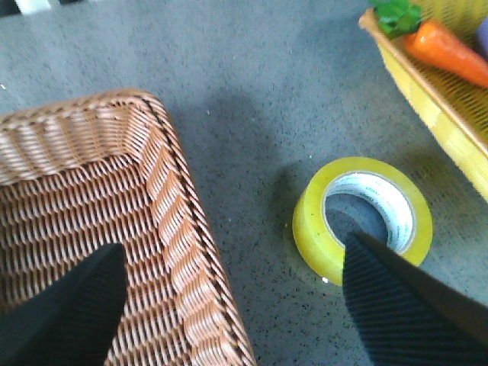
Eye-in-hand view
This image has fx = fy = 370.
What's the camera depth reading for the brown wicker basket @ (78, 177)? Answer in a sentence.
The camera sees the brown wicker basket @ (78, 177) at a depth of 35.5 cm.
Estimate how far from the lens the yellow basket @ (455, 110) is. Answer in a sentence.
The distance from the camera to the yellow basket @ (455, 110) is 36.1 cm.
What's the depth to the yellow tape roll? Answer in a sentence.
From where the picture was taken, the yellow tape roll is about 33.3 cm away.
